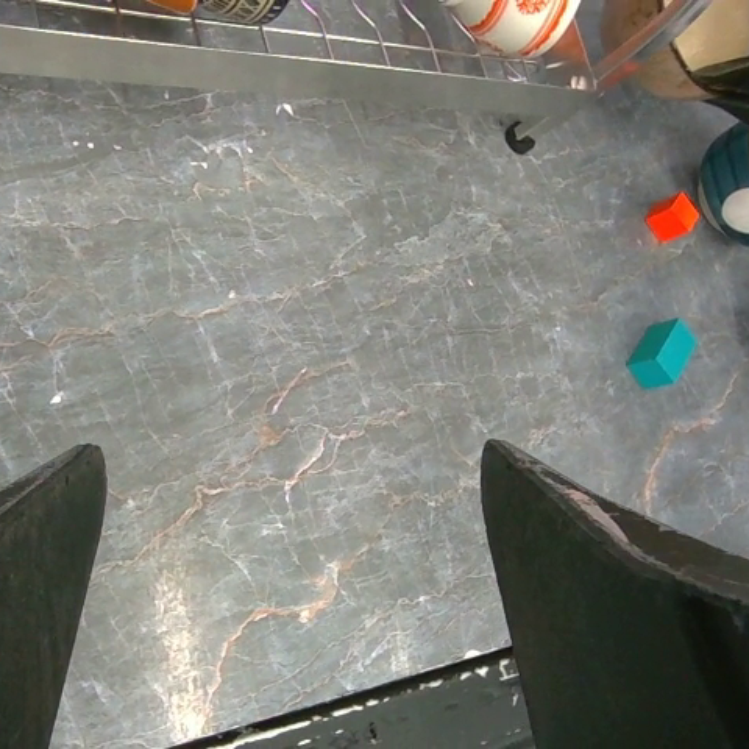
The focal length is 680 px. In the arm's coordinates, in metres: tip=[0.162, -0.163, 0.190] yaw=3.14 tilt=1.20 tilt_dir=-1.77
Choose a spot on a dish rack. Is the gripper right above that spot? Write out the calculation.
Dish rack: pixel (212, 55)
Going straight down, the gripper lands at: (112, 513)
Error right in the image ≈ 0.017 m
Error up in the image ≈ 0.200 m
Image right, in the arm's axes = (cos(yaw), sin(yaw)) = (cos(3.14), sin(3.14)) = (-1.000, 0.002)
Image up, in the arm's axes = (-sin(yaw), cos(yaw)) = (-0.002, -1.000)
Move = error right × image right + error up × image up = 0.017 × (-1.000, 0.002) + 0.200 × (-0.002, -1.000) = (-0.017, -0.200) m
New position = tip + move = (0.162, -0.163) + (-0.017, -0.200) = (0.145, -0.363) m
Distance to move = √((-0.017)² + (-0.200)²) = 0.201 m
Lined up (within 0.02 m)? 0.201 ≥ 0.02, so no
